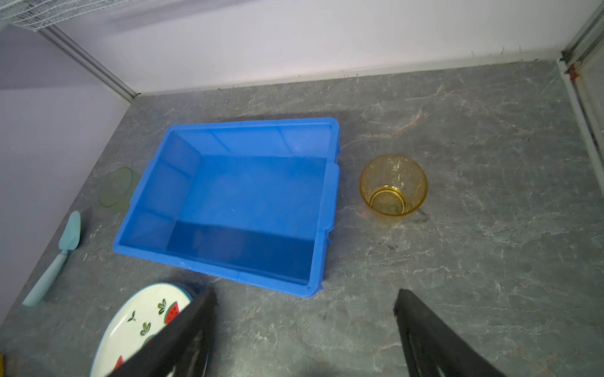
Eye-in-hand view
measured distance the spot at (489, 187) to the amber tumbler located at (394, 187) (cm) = 13.7
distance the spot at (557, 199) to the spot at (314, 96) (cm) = 44.3
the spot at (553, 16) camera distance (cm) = 36.0
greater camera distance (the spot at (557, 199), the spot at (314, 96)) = spot at (314, 96)
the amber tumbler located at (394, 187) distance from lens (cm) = 35.7
